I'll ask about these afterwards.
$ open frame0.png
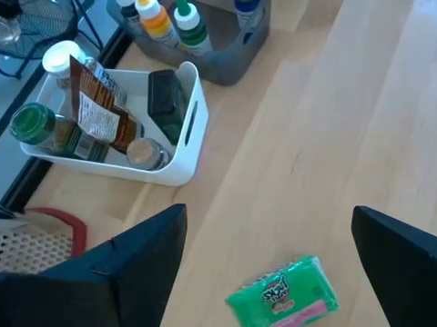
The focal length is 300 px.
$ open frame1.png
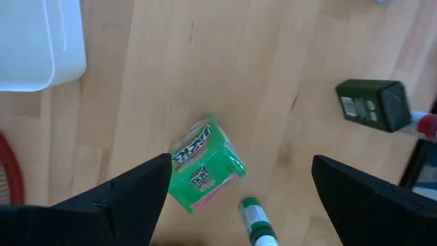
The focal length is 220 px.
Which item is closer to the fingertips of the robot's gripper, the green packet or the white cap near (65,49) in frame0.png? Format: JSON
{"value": "green packet"}

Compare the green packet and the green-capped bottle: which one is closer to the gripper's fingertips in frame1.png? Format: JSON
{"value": "green packet"}

